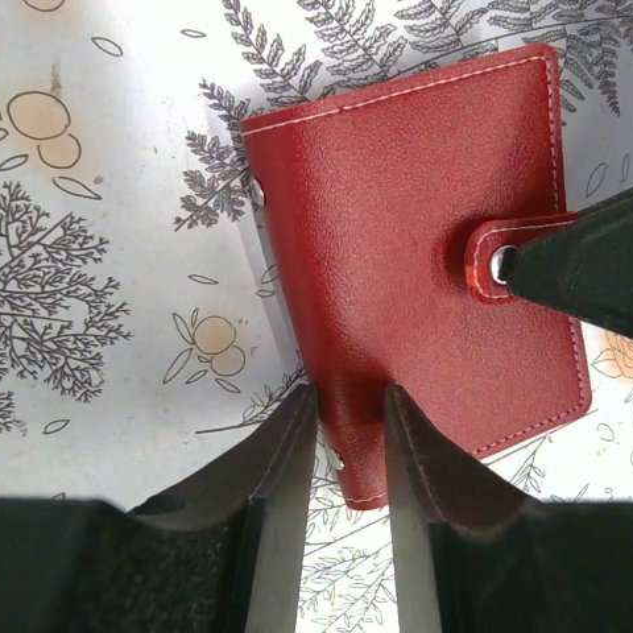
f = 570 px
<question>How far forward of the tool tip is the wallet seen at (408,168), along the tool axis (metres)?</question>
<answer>0.03 metres.</answer>
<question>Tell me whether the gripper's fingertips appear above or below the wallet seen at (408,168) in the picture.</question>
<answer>Below.</answer>
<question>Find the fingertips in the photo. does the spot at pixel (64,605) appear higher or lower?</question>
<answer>Lower.</answer>
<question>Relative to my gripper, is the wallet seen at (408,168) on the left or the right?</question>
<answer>Right.</answer>
